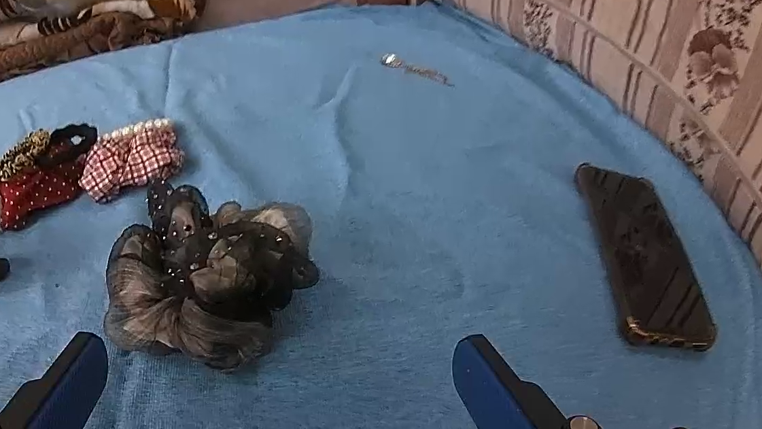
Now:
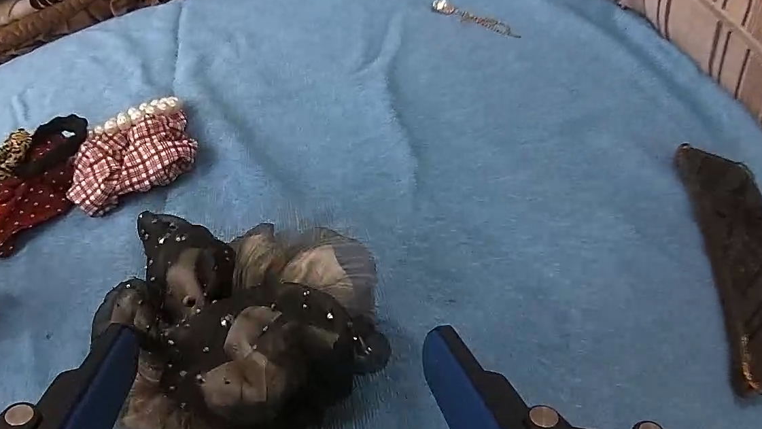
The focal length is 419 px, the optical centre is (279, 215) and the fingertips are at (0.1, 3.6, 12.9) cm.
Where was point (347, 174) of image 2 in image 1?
[298, 178]
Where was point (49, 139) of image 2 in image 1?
[62, 141]
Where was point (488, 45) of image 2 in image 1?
[425, 91]
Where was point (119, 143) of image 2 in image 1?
[123, 148]
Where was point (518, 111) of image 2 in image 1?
[441, 139]
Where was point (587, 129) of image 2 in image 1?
[498, 153]
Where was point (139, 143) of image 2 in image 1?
[140, 148]
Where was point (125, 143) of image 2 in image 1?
[128, 148]
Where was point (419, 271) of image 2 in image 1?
[347, 242]
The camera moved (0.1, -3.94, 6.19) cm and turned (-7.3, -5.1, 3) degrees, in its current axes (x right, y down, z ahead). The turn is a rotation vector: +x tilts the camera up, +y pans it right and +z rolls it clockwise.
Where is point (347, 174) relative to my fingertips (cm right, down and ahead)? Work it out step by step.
Match in image 1: (298, 178)
Lens distortion: small
Without the rotation = (298, 178) rotated by (7.3, 5.1, -3) degrees = (333, 121)
Disparity in y = 121 - 174 = -53 px
Pixels from centre = 121 - 215 = -94 px
Depth = (focal length · move down - pixels from centre · move ahead) / disparity = (419 · (-3.94) - (-94) · 6.19) / (-53) = (-1650.86 - (-581.86)) / (-53) = -1069 / (-53) = 20.2 cm
Right of the camera = (x - centre x) · depth / focal length = (347 - 279) · 20.2 / 419 = 3.3 cm
Down from the camera = (y - centre y) · depth / focal length = (174 - 215) · 20.2 / 419 = -2.0 cm
Offset = (right, down, depth) - fingertips = (3.3, -2.0, 20.2) - (0.1, 3.6, 12.9) = (3.2, -5.6, 7.3) cm
If I closed now, would that point be between the fingertips? no
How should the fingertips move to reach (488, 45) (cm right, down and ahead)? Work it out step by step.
Match in image 1: (425, 91)
Lens distortion: too large to triangulate
Depth ≈ 26.9 cm
Right of the camera ≈ 15.8 cm
Down from the camera ≈ -12.9 cm
Offset = (right, down, depth) - fingertips = (15.8, -12.9, 26.9) - (0.1, 3.6, 12.9) = (15.7, -16.5, 14.0) cm
If I closed now, would that point be between the fingertips? no
